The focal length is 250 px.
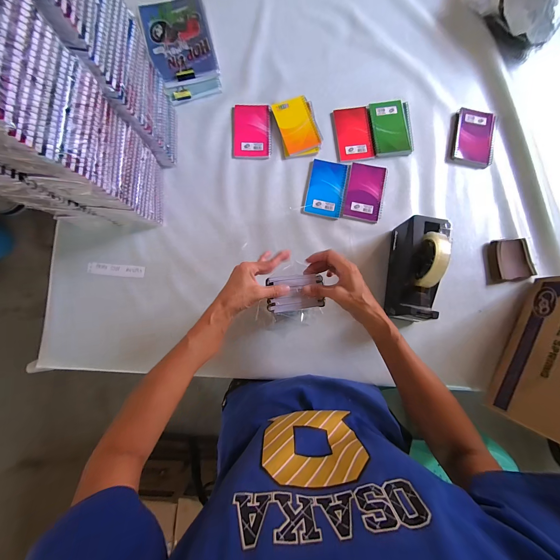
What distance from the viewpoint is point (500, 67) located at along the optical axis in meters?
0.624

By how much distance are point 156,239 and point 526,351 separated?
801mm

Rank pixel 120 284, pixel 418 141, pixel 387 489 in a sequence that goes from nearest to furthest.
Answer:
1. pixel 387 489
2. pixel 120 284
3. pixel 418 141

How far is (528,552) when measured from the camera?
7.21 inches

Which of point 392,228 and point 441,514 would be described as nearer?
point 441,514

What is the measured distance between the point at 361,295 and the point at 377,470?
21.1cm

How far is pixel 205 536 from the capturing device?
0.207 metres

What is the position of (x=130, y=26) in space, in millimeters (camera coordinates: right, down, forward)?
(-225, -382, 378)

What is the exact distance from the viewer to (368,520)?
20.2 cm

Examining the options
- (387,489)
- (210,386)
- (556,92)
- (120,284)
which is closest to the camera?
(387,489)

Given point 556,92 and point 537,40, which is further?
point 556,92

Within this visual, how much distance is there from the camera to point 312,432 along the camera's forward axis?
309mm

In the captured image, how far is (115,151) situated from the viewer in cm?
39.0

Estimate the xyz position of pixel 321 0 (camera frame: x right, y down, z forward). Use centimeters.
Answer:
(10.7, -72.8, 65.2)

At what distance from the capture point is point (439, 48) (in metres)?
0.647

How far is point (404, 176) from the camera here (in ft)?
1.962

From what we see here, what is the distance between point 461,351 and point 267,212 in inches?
20.78

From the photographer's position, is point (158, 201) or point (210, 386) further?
point (210, 386)

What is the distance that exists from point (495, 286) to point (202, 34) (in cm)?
90.7

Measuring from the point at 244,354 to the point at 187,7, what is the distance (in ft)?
2.757

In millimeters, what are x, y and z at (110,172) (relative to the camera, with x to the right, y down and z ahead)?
(-256, -162, 379)

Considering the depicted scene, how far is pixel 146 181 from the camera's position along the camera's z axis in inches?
19.26

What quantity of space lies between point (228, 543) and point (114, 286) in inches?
20.33
